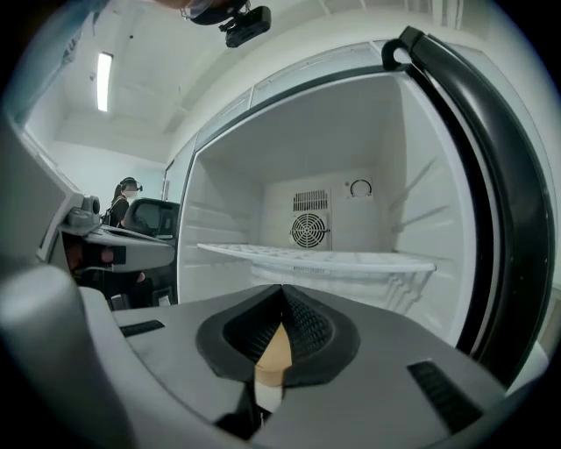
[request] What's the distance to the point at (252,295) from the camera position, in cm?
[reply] 8.2 centimeters
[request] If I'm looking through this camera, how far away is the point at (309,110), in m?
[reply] 0.141 meters
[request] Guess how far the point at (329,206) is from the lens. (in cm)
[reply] 29.2 centimeters
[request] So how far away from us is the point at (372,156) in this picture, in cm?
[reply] 20.8 centimeters
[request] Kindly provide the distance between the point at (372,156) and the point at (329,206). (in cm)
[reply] 13.9 centimeters
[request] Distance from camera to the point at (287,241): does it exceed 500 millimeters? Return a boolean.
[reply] false
